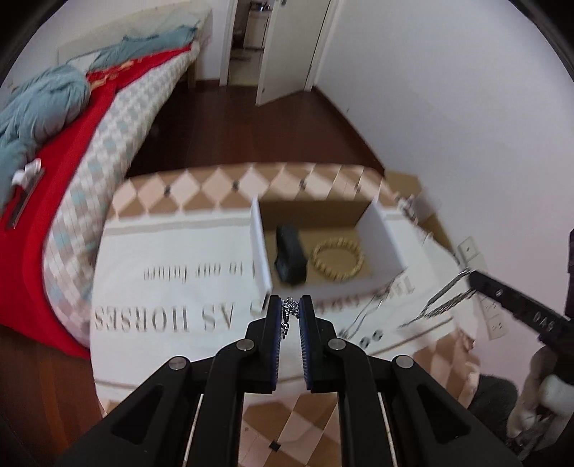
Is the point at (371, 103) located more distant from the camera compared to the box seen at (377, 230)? yes
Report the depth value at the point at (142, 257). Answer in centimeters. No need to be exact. approximately 26 centimeters
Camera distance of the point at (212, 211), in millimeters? approximately 325 millimeters
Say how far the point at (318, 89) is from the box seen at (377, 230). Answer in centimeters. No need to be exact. approximately 216 centimeters
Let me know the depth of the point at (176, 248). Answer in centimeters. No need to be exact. approximately 28 centimeters
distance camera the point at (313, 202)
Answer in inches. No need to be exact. approximately 11 inches
